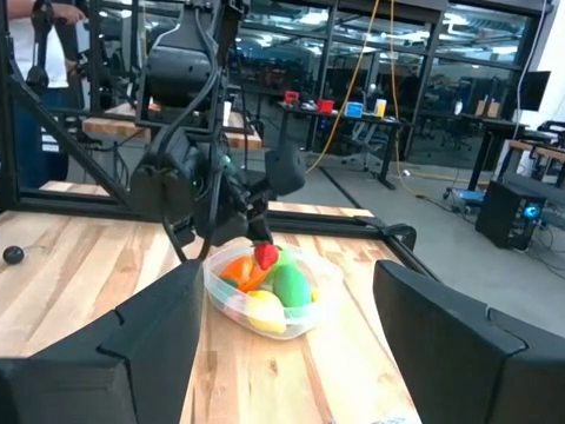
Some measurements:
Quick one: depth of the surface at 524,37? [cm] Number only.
450.9

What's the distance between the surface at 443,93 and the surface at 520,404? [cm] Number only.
519.5

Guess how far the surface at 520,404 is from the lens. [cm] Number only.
5.9

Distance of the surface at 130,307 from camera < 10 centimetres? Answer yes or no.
Yes

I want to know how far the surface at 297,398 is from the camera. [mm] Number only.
376

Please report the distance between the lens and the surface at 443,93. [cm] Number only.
467.4

